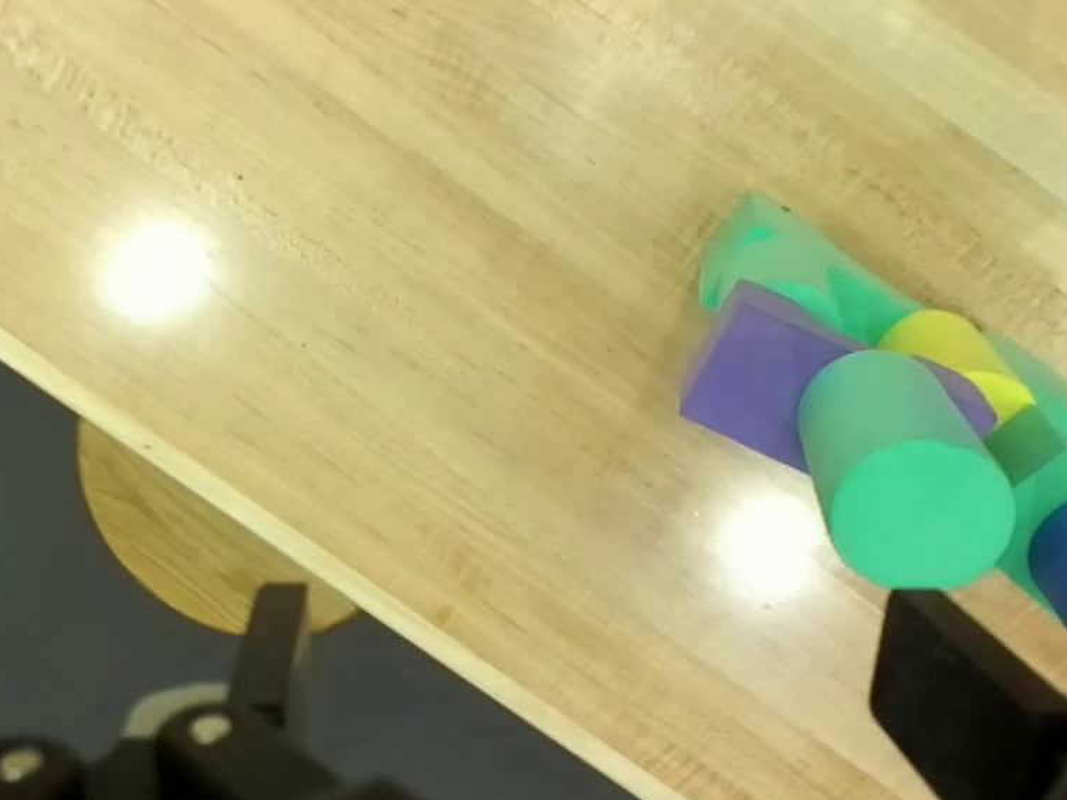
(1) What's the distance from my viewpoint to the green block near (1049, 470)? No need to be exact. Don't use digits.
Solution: two hundred eighty-five millimetres
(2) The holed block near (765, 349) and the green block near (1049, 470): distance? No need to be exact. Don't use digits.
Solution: eighty-three millimetres
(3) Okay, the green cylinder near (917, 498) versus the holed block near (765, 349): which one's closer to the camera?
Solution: the green cylinder
